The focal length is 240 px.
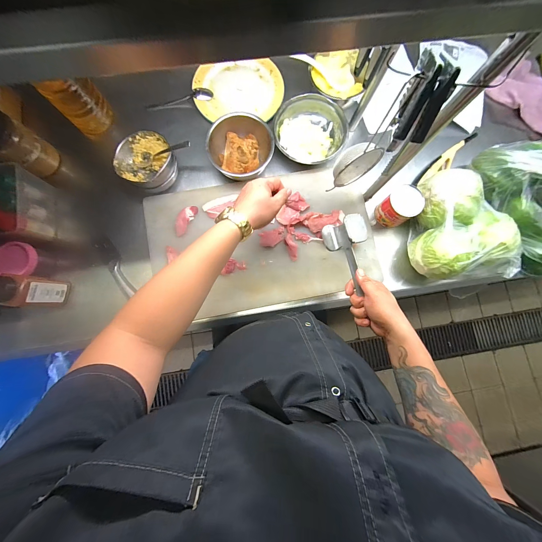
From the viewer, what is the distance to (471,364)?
5.056 feet

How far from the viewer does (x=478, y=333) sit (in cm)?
157.5

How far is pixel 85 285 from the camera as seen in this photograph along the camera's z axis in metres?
0.642

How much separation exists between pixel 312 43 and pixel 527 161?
23.27 inches

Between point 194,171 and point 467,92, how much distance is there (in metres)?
0.608

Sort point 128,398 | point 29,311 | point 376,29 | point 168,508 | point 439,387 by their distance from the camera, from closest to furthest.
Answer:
point 168,508
point 128,398
point 439,387
point 376,29
point 29,311

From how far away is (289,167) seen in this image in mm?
687

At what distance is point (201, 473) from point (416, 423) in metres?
0.397

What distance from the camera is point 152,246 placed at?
63.0 cm

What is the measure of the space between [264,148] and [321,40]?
0.879 feet

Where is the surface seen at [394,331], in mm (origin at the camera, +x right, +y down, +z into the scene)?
(231, 113, 445)

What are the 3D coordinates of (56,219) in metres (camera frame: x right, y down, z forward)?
(-0.601, -0.143, 0.665)

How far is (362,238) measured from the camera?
1.645ft

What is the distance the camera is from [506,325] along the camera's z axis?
1604mm

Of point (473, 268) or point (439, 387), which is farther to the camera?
point (473, 268)

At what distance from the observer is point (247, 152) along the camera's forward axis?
648mm

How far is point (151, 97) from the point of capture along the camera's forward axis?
0.692 m

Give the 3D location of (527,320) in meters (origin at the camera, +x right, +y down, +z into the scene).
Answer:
(1.761, 0.341, 1.629)

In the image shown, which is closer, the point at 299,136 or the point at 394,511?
the point at 394,511

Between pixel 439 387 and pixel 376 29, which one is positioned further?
pixel 376 29

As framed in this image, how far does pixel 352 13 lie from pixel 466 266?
0.621 metres

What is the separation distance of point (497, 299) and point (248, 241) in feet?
6.092

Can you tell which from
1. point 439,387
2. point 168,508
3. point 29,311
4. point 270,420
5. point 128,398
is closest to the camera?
point 168,508
